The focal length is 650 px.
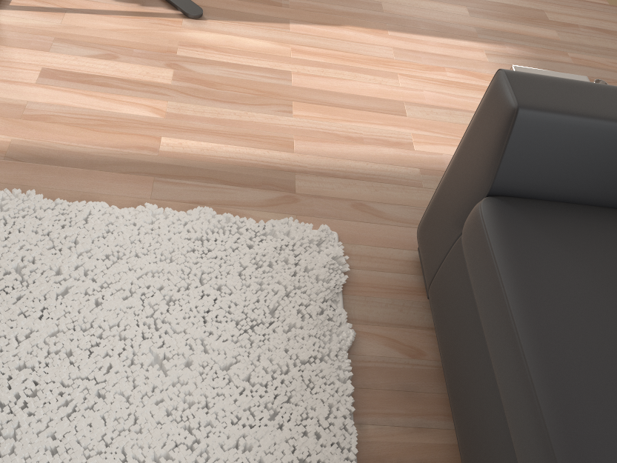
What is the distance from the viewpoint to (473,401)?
1415mm

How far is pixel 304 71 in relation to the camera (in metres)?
2.33

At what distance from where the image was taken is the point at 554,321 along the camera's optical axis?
1224mm

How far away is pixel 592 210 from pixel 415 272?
54cm

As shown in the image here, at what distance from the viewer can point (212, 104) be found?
6.95ft

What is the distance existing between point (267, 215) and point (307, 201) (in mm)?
139

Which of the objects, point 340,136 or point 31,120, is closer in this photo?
point 31,120

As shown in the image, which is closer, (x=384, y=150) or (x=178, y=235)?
(x=178, y=235)

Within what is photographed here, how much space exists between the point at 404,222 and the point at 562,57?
1365 millimetres

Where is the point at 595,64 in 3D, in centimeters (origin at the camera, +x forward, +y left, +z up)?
(280, -125, 73)

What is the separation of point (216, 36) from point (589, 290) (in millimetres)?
1622

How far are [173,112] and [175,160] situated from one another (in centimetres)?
21

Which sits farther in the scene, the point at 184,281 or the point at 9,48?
the point at 9,48

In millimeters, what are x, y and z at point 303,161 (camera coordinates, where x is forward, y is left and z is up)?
(2037, 16, 221)

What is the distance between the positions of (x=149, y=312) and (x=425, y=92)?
1369mm

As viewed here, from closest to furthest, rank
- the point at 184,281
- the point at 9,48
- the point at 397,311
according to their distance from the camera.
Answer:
the point at 184,281
the point at 397,311
the point at 9,48

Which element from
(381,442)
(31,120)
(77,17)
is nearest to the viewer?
(381,442)

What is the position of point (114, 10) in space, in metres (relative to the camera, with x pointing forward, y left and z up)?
(2.33, 0.72, 0.82)

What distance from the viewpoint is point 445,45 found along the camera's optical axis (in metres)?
2.65

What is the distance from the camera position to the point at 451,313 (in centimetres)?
156

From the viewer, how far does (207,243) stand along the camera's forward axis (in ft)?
5.62

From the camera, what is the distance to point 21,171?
1.78m

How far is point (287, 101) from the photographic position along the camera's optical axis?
2.21 metres
